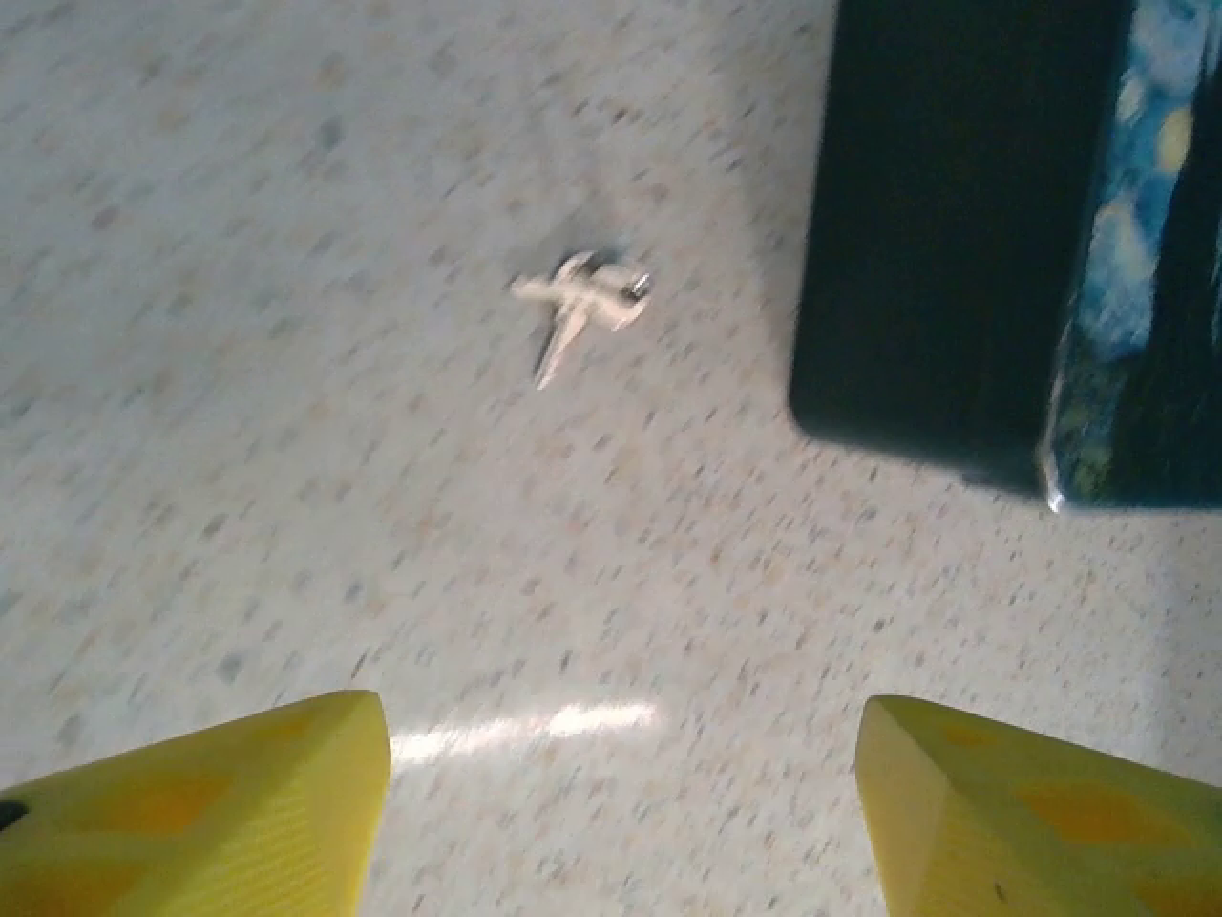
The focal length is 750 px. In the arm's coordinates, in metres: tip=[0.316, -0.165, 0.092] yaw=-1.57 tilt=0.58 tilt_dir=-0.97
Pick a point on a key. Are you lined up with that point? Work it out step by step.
Key: at (579, 306)
Spot straight below the gripper: (448, 563)
Offset right in the picture ≈ 0.031 m
Offset up in the picture ≈ 0.056 m
Picture right, in the arm's axes = (cos(yaw), sin(yaw)) = (cos(-1.57), sin(-1.57)) = (0.001, -1.000)
Picture up, in the arm's axes = (-sin(yaw), cos(yaw)) = (1.000, 0.001)
Move = offset right × picture right + offset up × picture up = 0.031 × (0.001, -1.000) + 0.056 × (1.000, 0.001) = (0.056, -0.031) m
New position = tip + move = (0.316, -0.165) + (0.056, -0.031) = (0.372, -0.196) m
Distance to move = √(0.056² + (-0.031)²) = 0.064 m
Lined up (within 0.02 m)? 0.064 ≥ 0.02, so no
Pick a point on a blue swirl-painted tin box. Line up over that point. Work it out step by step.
Blue swirl-painted tin box: at (972, 230)
Spot straight below the gripper: (448, 563)
Offset right in the picture ≈ 0.094 m
Offset up in the picture ≈ 0.070 m
Picture right, in the arm's axes = (cos(yaw), sin(yaw)) = (cos(-1.57), sin(-1.57)) = (0.001, -1.000)
Picture up, in the arm's axes = (-sin(yaw), cos(yaw)) = (1.000, 0.001)
Move = offset right × picture right + offset up × picture up = 0.094 × (0.001, -1.000) + 0.070 × (1.000, 0.001) = (0.070, -0.094) m
New position = tip + move = (0.316, -0.165) + (0.070, -0.094) = (0.386, -0.259) m
Distance to move = √(0.070² + (-0.094)²) = 0.117 m
Already lined up (within 0.02 m)? 0.117 ≥ 0.02, so no
